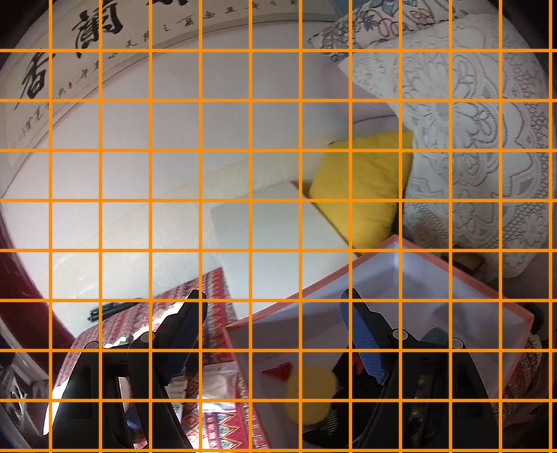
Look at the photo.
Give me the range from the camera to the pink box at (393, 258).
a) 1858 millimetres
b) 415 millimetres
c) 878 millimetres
b) 415 millimetres
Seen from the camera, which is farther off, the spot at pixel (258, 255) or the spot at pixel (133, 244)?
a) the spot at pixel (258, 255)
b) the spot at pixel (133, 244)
b) the spot at pixel (133, 244)
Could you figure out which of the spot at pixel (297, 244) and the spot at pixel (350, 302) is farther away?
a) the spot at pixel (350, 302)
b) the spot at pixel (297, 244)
b) the spot at pixel (297, 244)
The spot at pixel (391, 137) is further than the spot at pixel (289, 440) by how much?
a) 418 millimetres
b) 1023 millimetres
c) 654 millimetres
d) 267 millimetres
d) 267 millimetres
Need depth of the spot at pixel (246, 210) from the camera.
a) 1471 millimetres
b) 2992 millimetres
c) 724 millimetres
c) 724 millimetres
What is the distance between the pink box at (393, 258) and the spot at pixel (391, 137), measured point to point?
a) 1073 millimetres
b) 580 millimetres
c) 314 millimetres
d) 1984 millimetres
c) 314 millimetres
